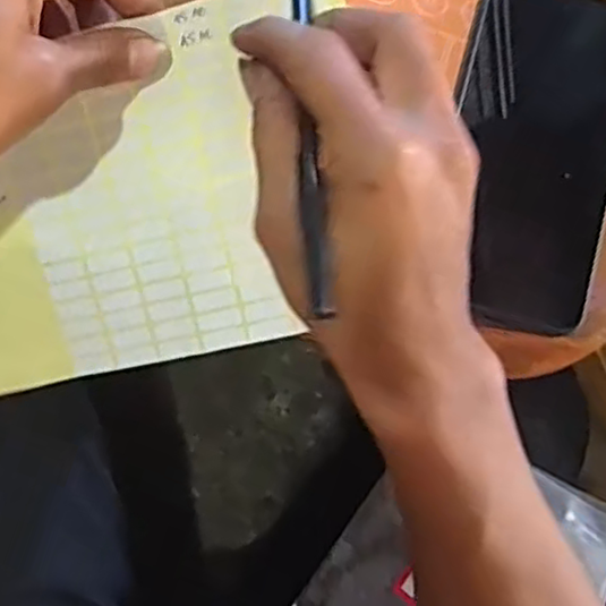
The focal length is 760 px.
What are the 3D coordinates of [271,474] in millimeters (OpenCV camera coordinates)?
(-37, 177, 808)

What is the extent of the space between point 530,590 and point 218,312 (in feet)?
0.56

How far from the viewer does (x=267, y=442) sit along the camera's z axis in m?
0.81

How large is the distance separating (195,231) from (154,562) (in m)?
0.55

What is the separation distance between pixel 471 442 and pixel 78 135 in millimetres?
206

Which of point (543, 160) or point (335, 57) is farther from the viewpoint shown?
point (543, 160)

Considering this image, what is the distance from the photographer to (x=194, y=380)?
0.81m

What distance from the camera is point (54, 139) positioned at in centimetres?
32.6

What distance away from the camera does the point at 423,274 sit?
26.7cm

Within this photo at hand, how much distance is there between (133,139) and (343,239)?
12.5 centimetres

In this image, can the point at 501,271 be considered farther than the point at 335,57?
Yes

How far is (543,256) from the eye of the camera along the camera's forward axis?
375 mm

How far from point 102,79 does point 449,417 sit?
182 mm

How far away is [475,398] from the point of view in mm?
292

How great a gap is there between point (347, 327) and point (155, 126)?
0.13 meters

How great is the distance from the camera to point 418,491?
297 mm

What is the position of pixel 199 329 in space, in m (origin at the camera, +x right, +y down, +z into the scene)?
(-0.051, 0.012, 0.364)

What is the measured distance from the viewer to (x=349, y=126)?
252 millimetres

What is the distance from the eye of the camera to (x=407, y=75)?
0.27 m

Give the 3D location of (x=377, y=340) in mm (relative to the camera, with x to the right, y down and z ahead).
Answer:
(24, 12, 272)
